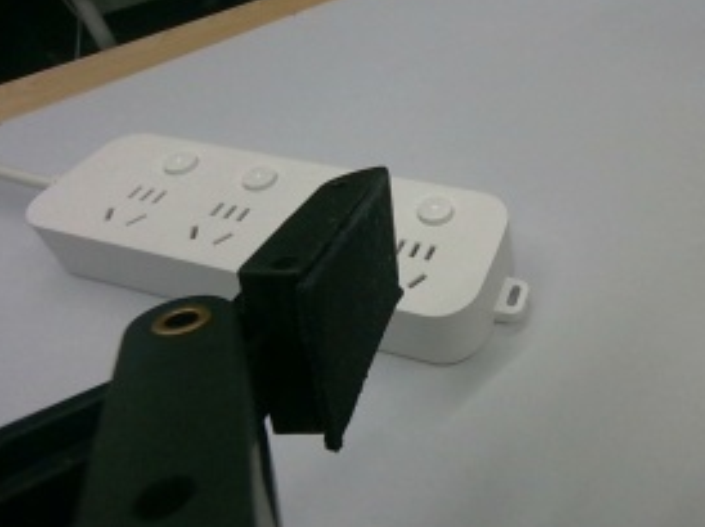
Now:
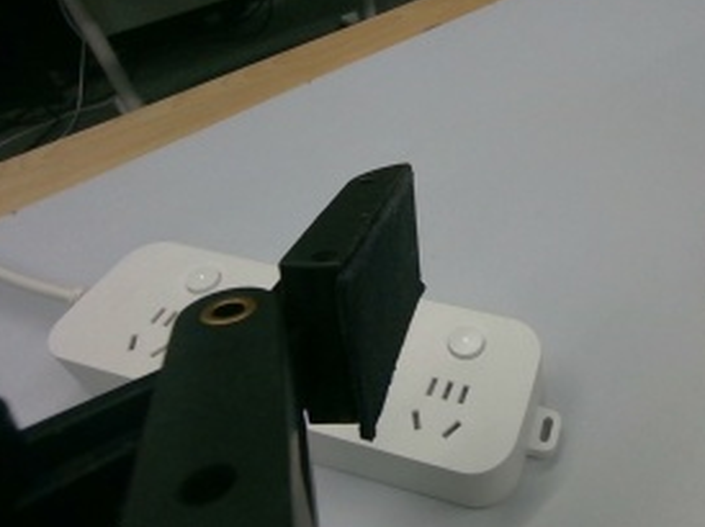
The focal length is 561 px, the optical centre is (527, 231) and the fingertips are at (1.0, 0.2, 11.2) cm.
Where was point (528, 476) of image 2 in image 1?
[494, 338]
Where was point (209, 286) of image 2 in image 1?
[186, 169]
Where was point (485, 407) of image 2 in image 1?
[450, 263]
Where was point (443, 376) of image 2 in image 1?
[411, 238]
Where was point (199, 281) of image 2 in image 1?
[176, 164]
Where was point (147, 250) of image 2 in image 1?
[124, 141]
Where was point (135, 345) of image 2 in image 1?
[111, 216]
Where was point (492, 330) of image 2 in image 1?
[461, 200]
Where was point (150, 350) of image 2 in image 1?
[126, 220]
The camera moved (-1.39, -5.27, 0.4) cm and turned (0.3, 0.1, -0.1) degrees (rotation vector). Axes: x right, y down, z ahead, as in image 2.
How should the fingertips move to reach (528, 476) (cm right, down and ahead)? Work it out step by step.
Match in image 1: (494, 338)
Lens distortion: small
Corrected for the turn = (494, 338) rotated by (-0.3, -0.1, 0.1) degrees = (493, 341)
Parallax in y = 341 − 476 = -135 px
Pixels from centre = 341 − 231 = 110 px
Depth = (focal length × move down − pixels from centre × move ahead) / parallax = (561 × (-5.27) − 110 × 0.4) / (-135) = (-2956.47 − 44) / (-135) = -3000.47 / (-135) = 22.2 cm
Right of the camera = (x − centre x) × depth / focal length = (528 − 527) × 22.2 / 561 = 0.0 cm
Down from the camera = (y − centre y) × depth / focal length = (476 − 231) × 22.2 / 561 = 9.7 cm
From the fingertips = (right, down, depth) − fingertips = (0.0, 9.7, 22.2) − (1.0, 0.2, 11.2) = (-1.0, 9.5, 11.0) cm
Is that point where the fingertips would close? no
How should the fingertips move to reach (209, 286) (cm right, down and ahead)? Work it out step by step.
Match in image 1: (186, 169)
Lens distortion: small
Corrected for the turn = (186, 169) rotated by (-0.3, -0.1, 0.1) degrees = (185, 171)
Parallax in y = 171 − 286 = -115 px
Pixels from centre = 171 − 231 = -60 px
Depth = (focal length × move down − pixels from centre × move ahead) / parallax = (561 × (-5.27) − (-60) × 0.4) / (-115) = (-2956.47 − (-24)) / (-115) = -2932.47 / (-115) = 25.5 cm
Right of the camera ≈ -14.6 cm
Down from the camera ≈ 2.5 cm
From the fingertips = (right, down, depth) − fingertips = (-14.6, 2.5, 25.5) − (1.0, 0.2, 11.2) = (-15.6, 2.3, 14.3) cm
Is that point where the fingertips would close? no
